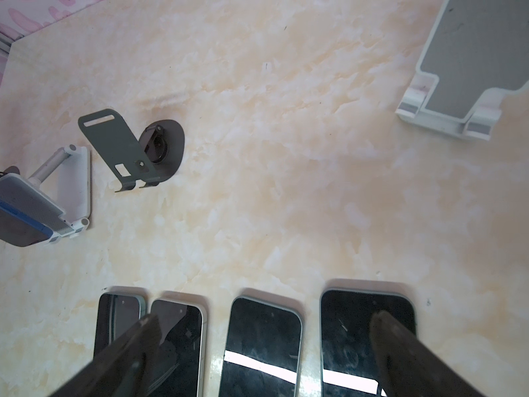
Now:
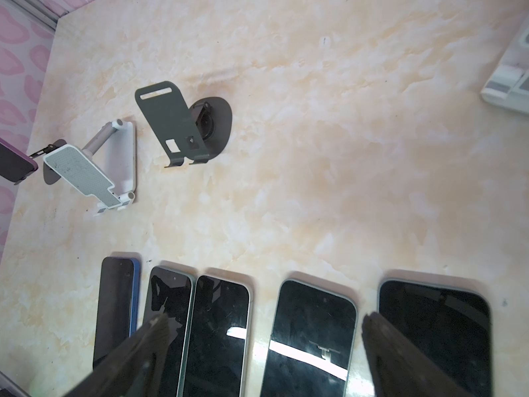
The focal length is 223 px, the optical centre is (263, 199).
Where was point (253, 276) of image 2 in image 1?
[207, 296]
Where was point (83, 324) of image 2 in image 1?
[34, 363]
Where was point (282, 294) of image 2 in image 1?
[234, 312]
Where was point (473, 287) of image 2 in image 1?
[401, 290]
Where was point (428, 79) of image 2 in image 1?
[355, 100]
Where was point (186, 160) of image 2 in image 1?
[138, 183]
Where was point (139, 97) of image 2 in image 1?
[83, 124]
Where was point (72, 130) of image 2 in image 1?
[24, 156]
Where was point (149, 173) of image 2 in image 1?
[105, 198]
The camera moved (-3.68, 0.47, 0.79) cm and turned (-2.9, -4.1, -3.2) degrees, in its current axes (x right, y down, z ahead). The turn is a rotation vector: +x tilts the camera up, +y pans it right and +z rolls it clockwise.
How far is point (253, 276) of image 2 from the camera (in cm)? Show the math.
Same point in image 1: (207, 296)
Lens distortion: small, but non-square pixels can throw off triangulation
Estimated depth: about 24.0 cm
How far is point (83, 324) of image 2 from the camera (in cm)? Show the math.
Same point in image 1: (34, 363)
Lens distortion: small, but non-square pixels can throw off triangulation
Estimated depth: about 33.7 cm
